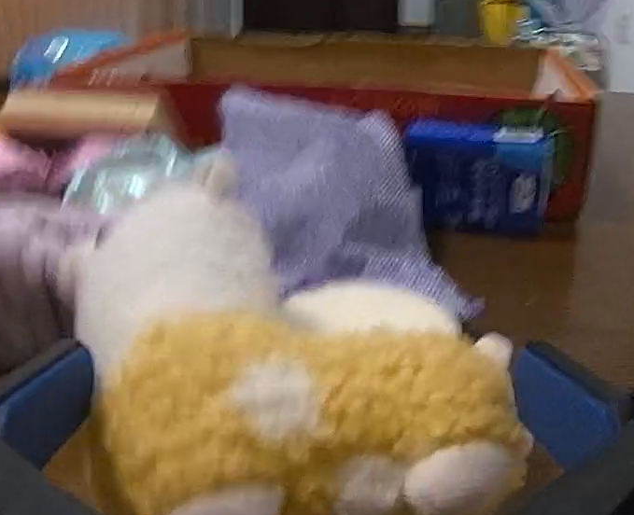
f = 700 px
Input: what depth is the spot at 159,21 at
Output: Close to 700 mm.
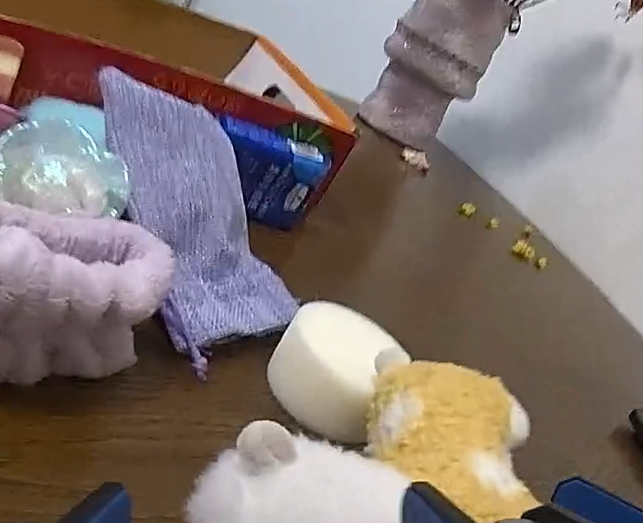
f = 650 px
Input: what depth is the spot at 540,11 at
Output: Close to 948 mm.
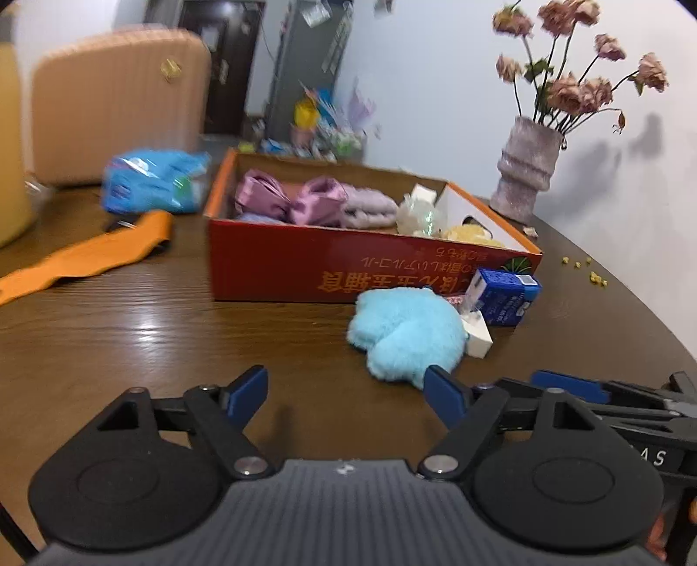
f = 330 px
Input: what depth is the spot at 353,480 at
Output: Close to 54 mm.
